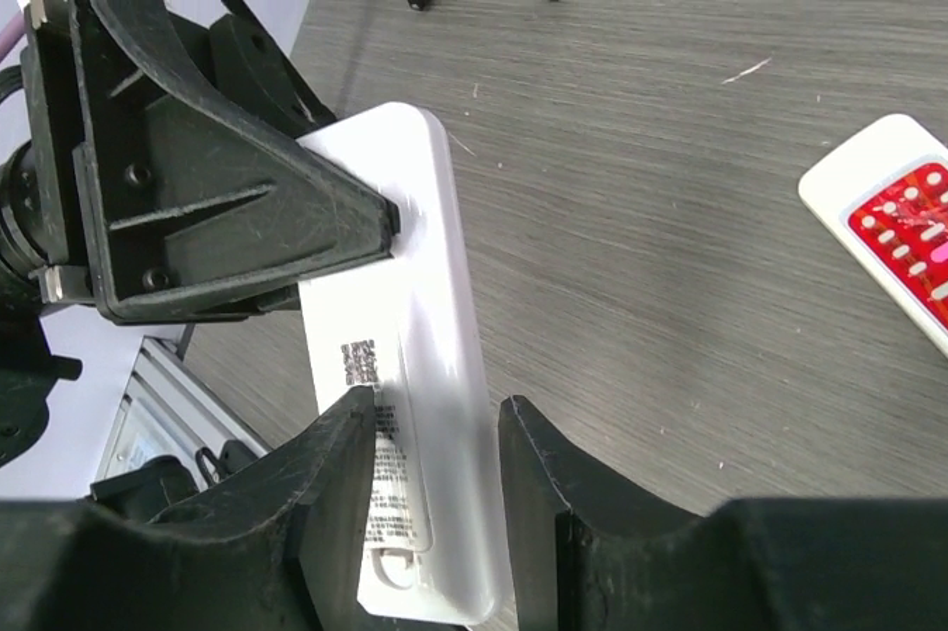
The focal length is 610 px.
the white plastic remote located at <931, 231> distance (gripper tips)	10 in
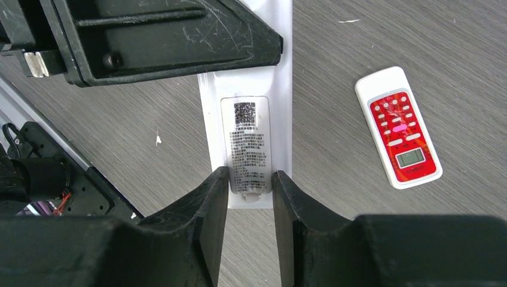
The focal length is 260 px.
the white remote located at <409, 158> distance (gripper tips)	9 in
